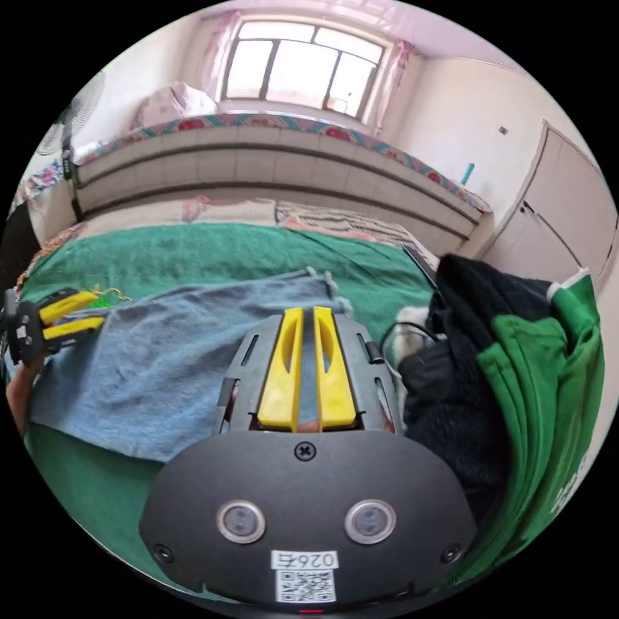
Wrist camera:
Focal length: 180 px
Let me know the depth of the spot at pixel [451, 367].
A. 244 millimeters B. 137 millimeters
B.
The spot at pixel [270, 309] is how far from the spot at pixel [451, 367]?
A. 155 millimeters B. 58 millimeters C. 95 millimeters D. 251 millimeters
D.
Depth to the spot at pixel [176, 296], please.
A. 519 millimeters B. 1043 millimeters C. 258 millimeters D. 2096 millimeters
C.
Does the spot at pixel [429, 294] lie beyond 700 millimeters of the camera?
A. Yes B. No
B.
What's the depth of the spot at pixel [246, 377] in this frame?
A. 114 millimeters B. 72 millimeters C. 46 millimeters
B.
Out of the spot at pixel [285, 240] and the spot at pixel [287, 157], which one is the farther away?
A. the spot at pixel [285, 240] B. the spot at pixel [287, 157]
B.
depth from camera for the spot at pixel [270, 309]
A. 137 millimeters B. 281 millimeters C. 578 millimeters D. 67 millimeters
B.
